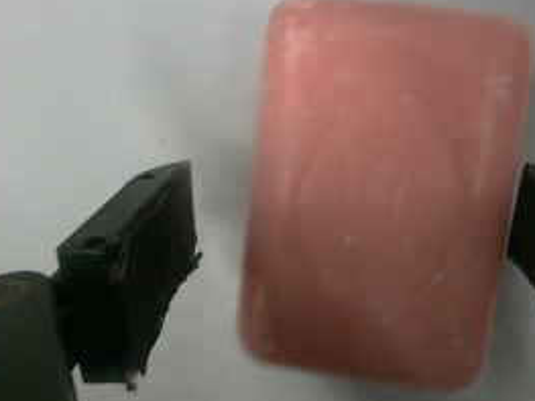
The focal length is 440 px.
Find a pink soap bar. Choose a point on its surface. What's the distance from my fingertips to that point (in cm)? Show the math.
Where the fingertips would meet: pixel (343, 196), depth ≈ 11.2 cm
Pink soap bar: pixel (397, 80), depth ≈ 8.5 cm
Forward = object depth − fingertip depth = 8.5 − 11.2 = -2.7 cm
Right of the fingertips ≈ 0.8 cm
Down from the fingertips ≈ -2.4 cm
Distance = √(forward² + right² + down²) = √((-2.7)² + 0.8² + (-2.4)²) = 3.7 cm
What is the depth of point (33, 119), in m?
0.12
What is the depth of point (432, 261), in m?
0.09
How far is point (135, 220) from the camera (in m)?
0.07
